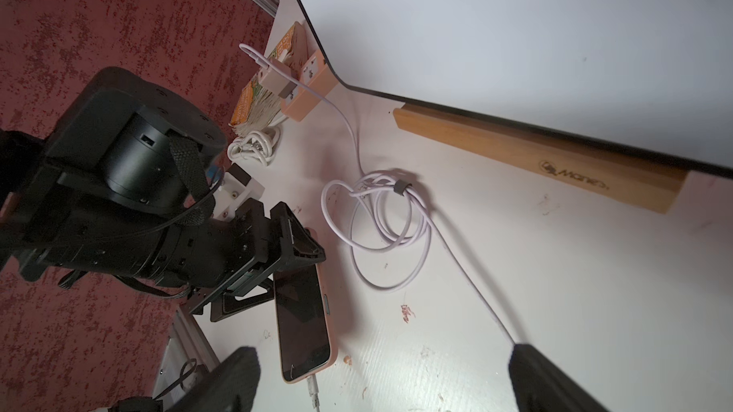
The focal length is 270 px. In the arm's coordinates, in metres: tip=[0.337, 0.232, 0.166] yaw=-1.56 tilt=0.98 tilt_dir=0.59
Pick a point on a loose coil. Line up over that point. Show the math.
Loose coil: pixel (387, 219)
Going straight down, the gripper lands at: (508, 330)
Offset right in the picture ≈ -0.114 m
Offset up in the picture ≈ 0.101 m
Picture right, in the arm's axes = (cos(yaw), sin(yaw)) = (cos(-1.56), sin(-1.56)) = (0.011, -1.000)
Picture up, in the arm's axes = (-sin(yaw), cos(yaw)) = (1.000, 0.011)
Move = offset right × picture right + offset up × picture up = -0.114 × (0.011, -1.000) + 0.101 × (1.000, 0.011) = (0.100, 0.115) m
New position = tip + move = (0.337, 0.232) + (0.100, 0.115) = (0.437, 0.347) m
Length of the move = √(0.100² + 0.115²) = 0.152 m
Lined up already (within 0.02 m)? 0.152 ≥ 0.02, so no
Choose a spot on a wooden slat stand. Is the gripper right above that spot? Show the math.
Wooden slat stand: pixel (541, 156)
Going straight down, the gripper lands at: (508, 330)
Offset right in the picture ≈ 0.048 m
Offset up in the picture ≈ 0.098 m
Picture right, in the arm's axes = (cos(yaw), sin(yaw)) = (cos(-1.56), sin(-1.56)) = (0.011, -1.000)
Picture up, in the arm's axes = (-sin(yaw), cos(yaw)) = (1.000, 0.011)
Move = offset right × picture right + offset up × picture up = 0.048 × (0.011, -1.000) + 0.098 × (1.000, 0.011) = (0.099, -0.047) m
New position = tip + move = (0.337, 0.232) + (0.099, -0.047) = (0.436, 0.185) m
Length of the move = √(0.099² + (-0.047)²) = 0.110 m
Lined up (within 0.02 m)? 0.110 ≥ 0.02, so no
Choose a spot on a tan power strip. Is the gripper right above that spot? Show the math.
Tan power strip: pixel (305, 96)
Going straight down, the gripper lands at: (508, 330)
Offset right in the picture ≈ -0.256 m
Offset up in the picture ≈ 0.306 m
Picture right, in the arm's axes = (cos(yaw), sin(yaw)) = (cos(-1.56), sin(-1.56)) = (0.011, -1.000)
Picture up, in the arm's axes = (-sin(yaw), cos(yaw)) = (1.000, 0.011)
Move = offset right × picture right + offset up × picture up = -0.256 × (0.011, -1.000) + 0.306 × (1.000, 0.011) = (0.303, 0.259) m
New position = tip + move = (0.337, 0.232) + (0.303, 0.259) = (0.640, 0.491) m
Length of the move = √(0.303² + 0.259²) = 0.399 m
Lined up (within 0.02 m)? 0.399 ≥ 0.02, so no
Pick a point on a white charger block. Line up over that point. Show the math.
White charger block: pixel (277, 79)
Going straight down, the gripper lands at: (508, 330)
Offset right in the picture ≈ -0.277 m
Offset up in the picture ≈ 0.321 m
Picture right, in the arm's axes = (cos(yaw), sin(yaw)) = (cos(-1.56), sin(-1.56)) = (0.011, -1.000)
Picture up, in the arm's axes = (-sin(yaw), cos(yaw)) = (1.000, 0.011)
Move = offset right × picture right + offset up × picture up = -0.277 × (0.011, -1.000) + 0.321 × (1.000, 0.011) = (0.318, 0.281) m
New position = tip + move = (0.337, 0.232) + (0.318, 0.281) = (0.655, 0.513) m
Length of the move = √(0.318² + 0.281²) = 0.424 m
Lined up already (within 0.02 m)? 0.424 ≥ 0.02, so no
